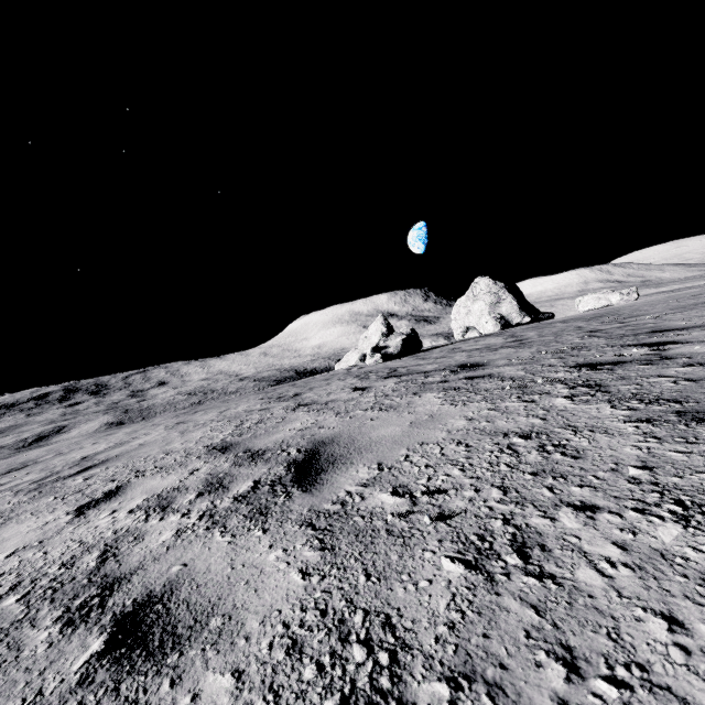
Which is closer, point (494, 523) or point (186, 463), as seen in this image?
point (494, 523)

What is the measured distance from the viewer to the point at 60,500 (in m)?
3.33

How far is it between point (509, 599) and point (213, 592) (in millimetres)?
1006

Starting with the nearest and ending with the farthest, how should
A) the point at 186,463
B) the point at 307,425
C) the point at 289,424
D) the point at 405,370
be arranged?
the point at 186,463 < the point at 307,425 < the point at 289,424 < the point at 405,370

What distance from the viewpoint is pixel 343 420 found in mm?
3791

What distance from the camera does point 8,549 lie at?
91.3 inches

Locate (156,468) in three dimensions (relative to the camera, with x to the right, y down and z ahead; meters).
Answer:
(-2.03, 1.21, 3.66)

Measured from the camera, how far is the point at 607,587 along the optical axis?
934mm

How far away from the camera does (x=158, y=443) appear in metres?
5.61

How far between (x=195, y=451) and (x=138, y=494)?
125cm

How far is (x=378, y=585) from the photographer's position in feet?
3.71

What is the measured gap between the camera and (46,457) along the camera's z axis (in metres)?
8.26

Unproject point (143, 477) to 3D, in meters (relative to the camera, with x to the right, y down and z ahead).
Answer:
(-2.02, 1.21, 3.40)

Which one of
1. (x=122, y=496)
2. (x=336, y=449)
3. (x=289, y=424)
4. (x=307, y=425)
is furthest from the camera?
(x=289, y=424)

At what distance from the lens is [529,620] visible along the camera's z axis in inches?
35.2

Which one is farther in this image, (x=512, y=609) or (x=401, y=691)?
(x=512, y=609)

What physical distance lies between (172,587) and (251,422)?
4132mm

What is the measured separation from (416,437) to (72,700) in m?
1.99

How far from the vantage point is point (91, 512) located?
2.66m

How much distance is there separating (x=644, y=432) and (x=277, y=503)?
192 centimetres

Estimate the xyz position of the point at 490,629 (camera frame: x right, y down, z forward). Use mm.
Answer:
(350, 701, 892)

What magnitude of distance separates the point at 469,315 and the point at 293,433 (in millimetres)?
30248

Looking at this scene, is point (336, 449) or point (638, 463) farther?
point (336, 449)
